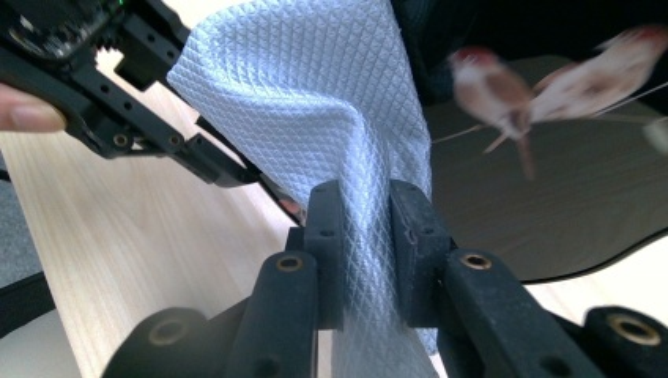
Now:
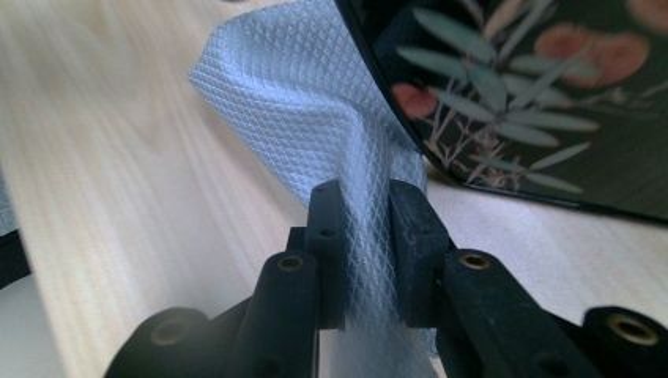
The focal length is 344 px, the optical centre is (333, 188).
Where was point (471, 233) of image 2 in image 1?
hidden
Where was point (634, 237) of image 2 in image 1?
hidden
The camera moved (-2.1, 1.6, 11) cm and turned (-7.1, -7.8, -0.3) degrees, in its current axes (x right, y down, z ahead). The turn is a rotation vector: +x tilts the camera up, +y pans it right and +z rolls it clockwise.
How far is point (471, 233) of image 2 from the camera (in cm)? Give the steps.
Match in image 1: hidden, so can't triangulate
Depth by eye: about 13.2 cm
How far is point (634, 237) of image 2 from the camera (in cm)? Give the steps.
Match in image 1: hidden, so can't triangulate
Depth by eye: about 12.6 cm
